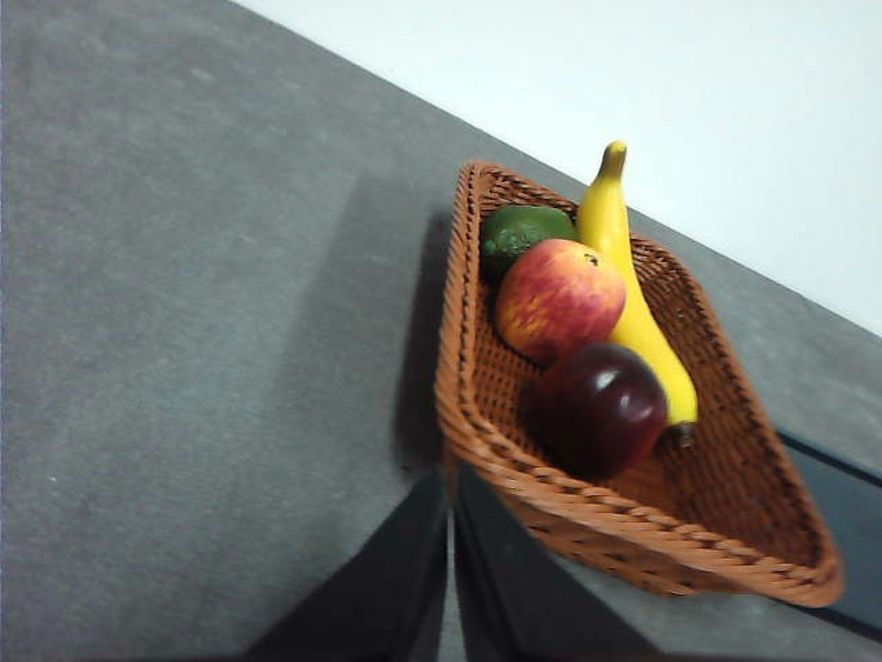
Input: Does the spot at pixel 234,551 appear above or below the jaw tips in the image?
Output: The spot at pixel 234,551 appears below the jaw tips in the image.
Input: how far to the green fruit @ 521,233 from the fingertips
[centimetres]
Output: It measures 28.6 cm.
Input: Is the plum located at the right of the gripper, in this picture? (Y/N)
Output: Y
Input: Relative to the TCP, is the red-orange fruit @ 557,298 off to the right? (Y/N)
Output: Y
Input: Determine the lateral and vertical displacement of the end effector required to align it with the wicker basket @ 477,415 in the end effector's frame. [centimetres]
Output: The in-plane displacement from the gripper axis to the wicker basket @ 477,415 amounts to 0.9 cm to the right and 3.8 cm down.
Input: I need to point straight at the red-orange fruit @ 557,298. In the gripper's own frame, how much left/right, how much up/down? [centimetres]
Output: It's 5.6 cm to the right and 3.0 cm down in the gripper's frame.
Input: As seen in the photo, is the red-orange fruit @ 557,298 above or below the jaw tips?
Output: The red-orange fruit @ 557,298 appears above the jaw tips in the photo.
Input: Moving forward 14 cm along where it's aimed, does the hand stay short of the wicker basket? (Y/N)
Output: N
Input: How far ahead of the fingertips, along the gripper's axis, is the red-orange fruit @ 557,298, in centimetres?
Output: Around 21.6 cm to go.
